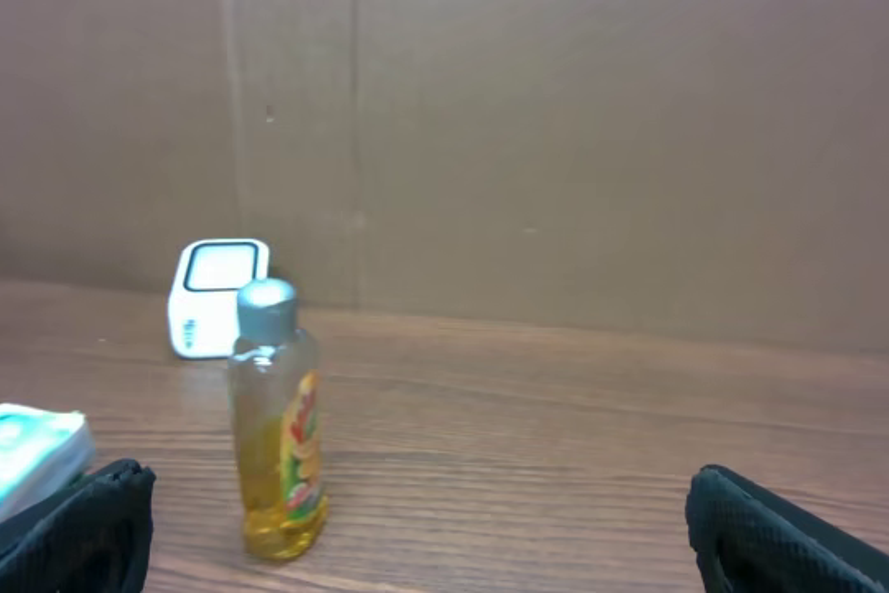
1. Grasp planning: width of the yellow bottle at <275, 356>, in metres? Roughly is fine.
0.05 metres
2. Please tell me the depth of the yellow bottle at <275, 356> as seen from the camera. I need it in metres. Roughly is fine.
0.28 metres
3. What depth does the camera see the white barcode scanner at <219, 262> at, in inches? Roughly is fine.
22 inches
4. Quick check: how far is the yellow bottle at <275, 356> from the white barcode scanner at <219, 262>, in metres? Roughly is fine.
0.32 metres
